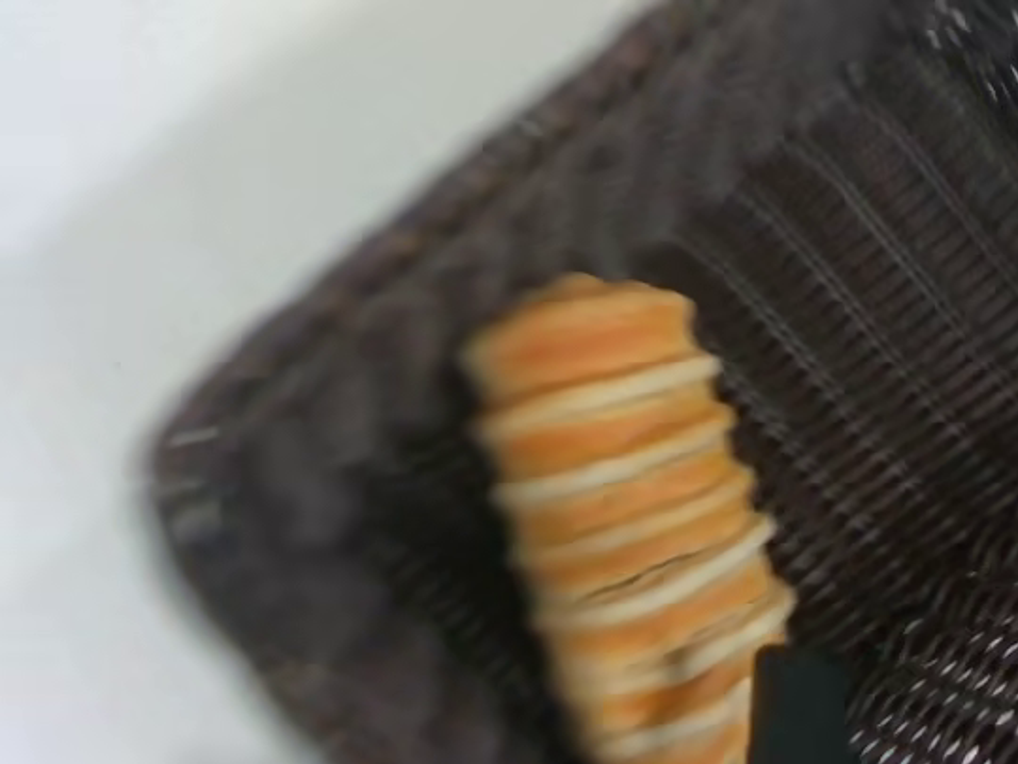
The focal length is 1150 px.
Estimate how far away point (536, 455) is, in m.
0.270
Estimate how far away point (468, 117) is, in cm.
34.1
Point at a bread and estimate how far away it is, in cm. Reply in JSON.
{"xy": [638, 538], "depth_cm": 27.1}
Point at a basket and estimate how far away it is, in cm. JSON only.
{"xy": [924, 212], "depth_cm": 36.5}
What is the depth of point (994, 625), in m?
0.324
